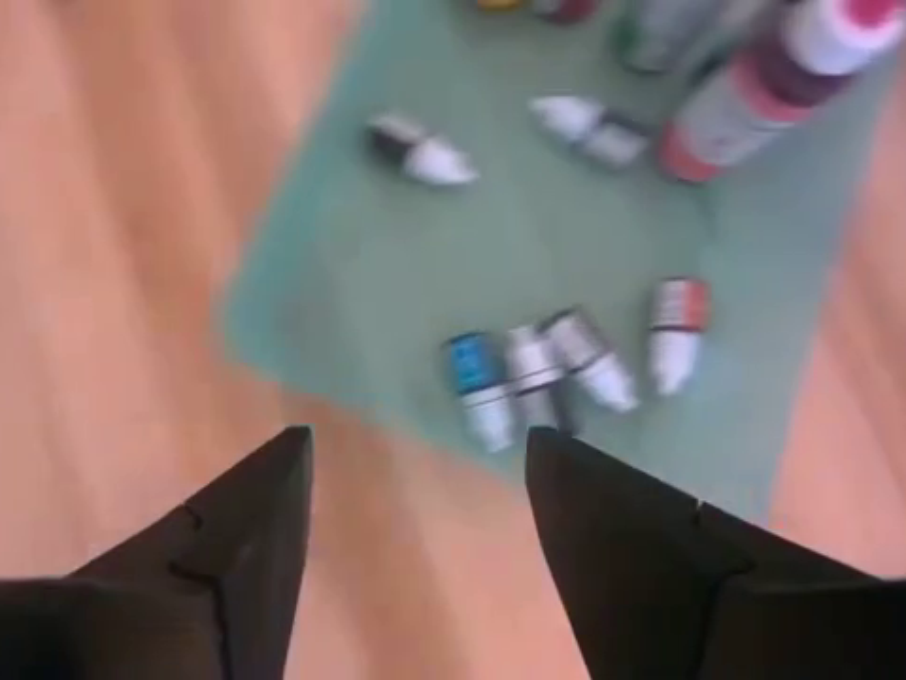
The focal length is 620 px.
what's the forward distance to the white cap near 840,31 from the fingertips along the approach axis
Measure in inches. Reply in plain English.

Counting only the direction the gripper points, the white cap near 840,31 is ahead of the jaw tips by 4.5 inches.

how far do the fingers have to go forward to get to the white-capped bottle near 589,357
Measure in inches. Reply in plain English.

To be level with the white-capped bottle near 589,357, the gripper must still advance 5.3 inches.

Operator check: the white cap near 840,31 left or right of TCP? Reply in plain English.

Aligning the TCP with the white cap near 840,31 requires a shift to the right.

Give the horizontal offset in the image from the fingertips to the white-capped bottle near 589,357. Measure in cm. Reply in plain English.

The horizontal offset in the image from the tool tip to the white-capped bottle near 589,357 is 8.1 centimeters right.

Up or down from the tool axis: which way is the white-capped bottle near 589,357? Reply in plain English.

In the gripper's frame, the vertical direction toward the white-capped bottle near 589,357 is down.

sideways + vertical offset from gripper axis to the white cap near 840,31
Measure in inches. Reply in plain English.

In the end effector's frame, pointing the fingers straight at the white cap near 840,31 calls for a shift of 5.4 inches right and 3.2 inches up.

